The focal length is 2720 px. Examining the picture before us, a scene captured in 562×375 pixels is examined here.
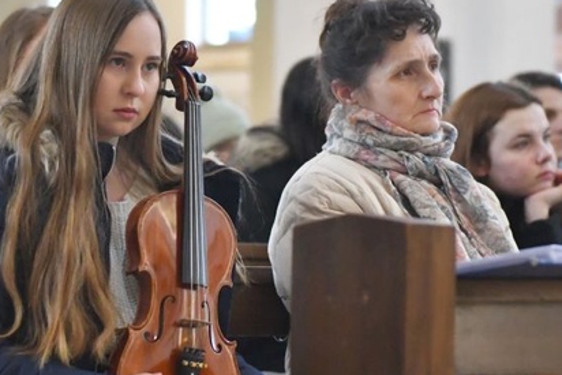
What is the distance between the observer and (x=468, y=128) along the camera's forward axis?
6997mm

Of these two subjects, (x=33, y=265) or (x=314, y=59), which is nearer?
(x=33, y=265)

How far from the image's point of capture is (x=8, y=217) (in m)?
4.58

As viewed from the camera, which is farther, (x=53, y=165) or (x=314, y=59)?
(x=314, y=59)

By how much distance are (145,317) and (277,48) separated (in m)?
15.4

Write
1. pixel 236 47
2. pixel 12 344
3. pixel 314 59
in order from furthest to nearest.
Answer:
1. pixel 236 47
2. pixel 314 59
3. pixel 12 344

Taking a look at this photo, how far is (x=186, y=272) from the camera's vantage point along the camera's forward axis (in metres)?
4.52

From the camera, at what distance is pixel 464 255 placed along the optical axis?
5280 mm

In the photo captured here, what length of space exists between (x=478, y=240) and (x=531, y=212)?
1.48 meters

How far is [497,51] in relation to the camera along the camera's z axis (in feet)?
70.3

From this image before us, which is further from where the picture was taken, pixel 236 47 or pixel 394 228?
pixel 236 47

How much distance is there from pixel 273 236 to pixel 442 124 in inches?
20.5

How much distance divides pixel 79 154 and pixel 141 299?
279 mm

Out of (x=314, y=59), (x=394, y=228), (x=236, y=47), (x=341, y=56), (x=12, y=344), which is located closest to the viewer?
(x=394, y=228)

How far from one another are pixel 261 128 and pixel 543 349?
425cm

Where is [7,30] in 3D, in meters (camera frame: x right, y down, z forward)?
(-0.66, -0.38, 6.53)

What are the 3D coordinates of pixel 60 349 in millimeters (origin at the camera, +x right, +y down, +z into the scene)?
(-362, 267, 4454)

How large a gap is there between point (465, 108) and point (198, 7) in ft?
58.0

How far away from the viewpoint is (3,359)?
14.6ft

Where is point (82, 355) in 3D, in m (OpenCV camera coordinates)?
(-0.34, 0.28, 4.58)

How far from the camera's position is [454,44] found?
21268 millimetres

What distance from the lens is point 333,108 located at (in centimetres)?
573

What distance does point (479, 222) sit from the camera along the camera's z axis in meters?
5.46
